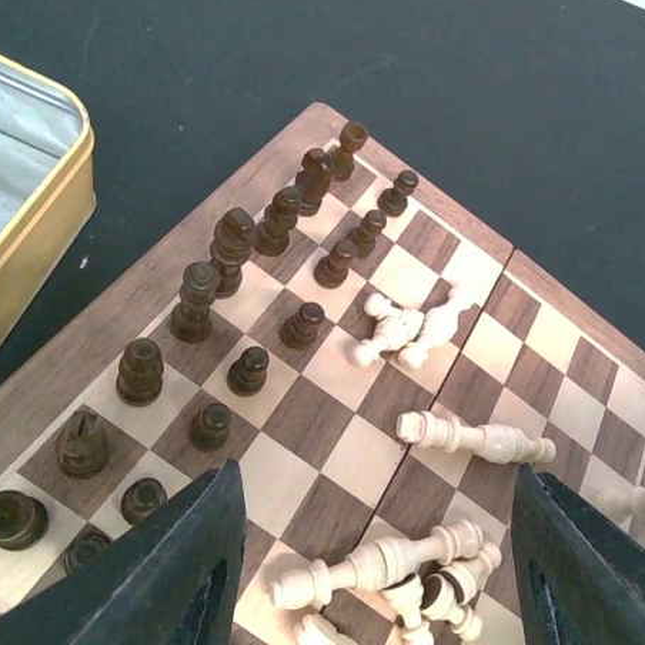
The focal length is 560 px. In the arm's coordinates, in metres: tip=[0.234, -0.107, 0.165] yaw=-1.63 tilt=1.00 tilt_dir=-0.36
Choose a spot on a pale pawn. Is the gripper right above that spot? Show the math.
Pale pawn: pixel (500, 444)
Where the gripper would land: (220, 557)
Gap right in the image ≈ 0.109 m
Gap up in the image ≈ 0.048 m
Image right, in the arm's axes = (cos(yaw), sin(yaw)) = (cos(-1.63), sin(-1.63)) = (-0.059, -0.998)
Image up, in the arm's axes = (-sin(yaw), cos(yaw)) = (0.998, -0.059)
Move = gap right × image right + gap up × image up = 0.109 × (-0.059, -0.998) + 0.048 × (0.998, -0.059) = (0.041, -0.112) m
New position = tip + move = (0.234, -0.107) + (0.041, -0.112) = (0.275, -0.219) m
Distance to move = √(0.041² + (-0.112)²) = 0.119 m
Lined up (within 0.02 m)? 0.119 ≥ 0.02, so no
